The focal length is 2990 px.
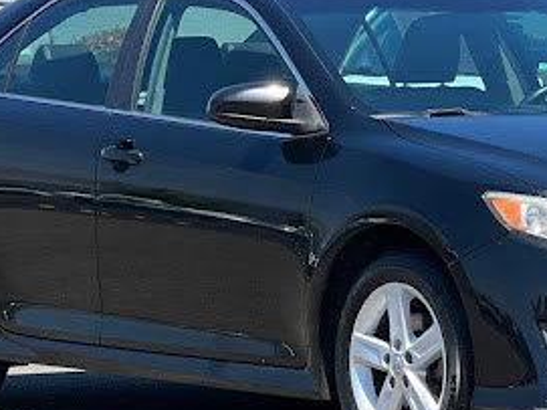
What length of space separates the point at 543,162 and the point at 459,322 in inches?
19.9

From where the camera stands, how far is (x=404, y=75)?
9.06 meters

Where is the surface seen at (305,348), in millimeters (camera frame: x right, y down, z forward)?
(95, 421, 8809)

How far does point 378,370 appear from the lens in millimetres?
8598

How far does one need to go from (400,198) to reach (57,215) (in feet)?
5.43

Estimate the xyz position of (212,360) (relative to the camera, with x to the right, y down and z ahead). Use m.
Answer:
(-0.18, 0.48, 9.18)

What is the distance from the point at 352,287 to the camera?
864 cm

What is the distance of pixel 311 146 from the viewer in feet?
29.0

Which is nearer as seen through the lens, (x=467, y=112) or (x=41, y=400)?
(x=467, y=112)

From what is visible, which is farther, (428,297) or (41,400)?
(41,400)

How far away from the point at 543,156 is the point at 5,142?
7.47 feet

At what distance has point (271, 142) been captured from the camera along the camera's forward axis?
8.96 meters

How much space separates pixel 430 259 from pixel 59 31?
223 cm

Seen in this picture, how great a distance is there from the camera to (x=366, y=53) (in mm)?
9178

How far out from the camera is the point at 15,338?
992 centimetres

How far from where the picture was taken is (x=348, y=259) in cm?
871

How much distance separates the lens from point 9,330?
995cm

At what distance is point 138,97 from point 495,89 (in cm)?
119

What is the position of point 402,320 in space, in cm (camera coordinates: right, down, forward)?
(36, 33, 845)

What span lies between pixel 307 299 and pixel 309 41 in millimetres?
857
